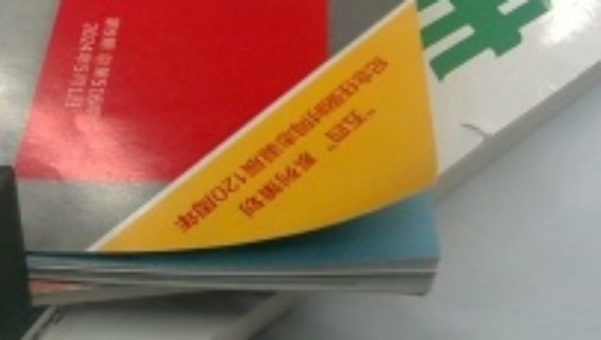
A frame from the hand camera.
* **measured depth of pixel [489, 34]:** 14 cm.
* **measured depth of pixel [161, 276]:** 10 cm.
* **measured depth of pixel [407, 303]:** 13 cm.
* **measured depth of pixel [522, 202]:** 15 cm.
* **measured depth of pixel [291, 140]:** 11 cm.
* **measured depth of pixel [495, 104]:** 13 cm.
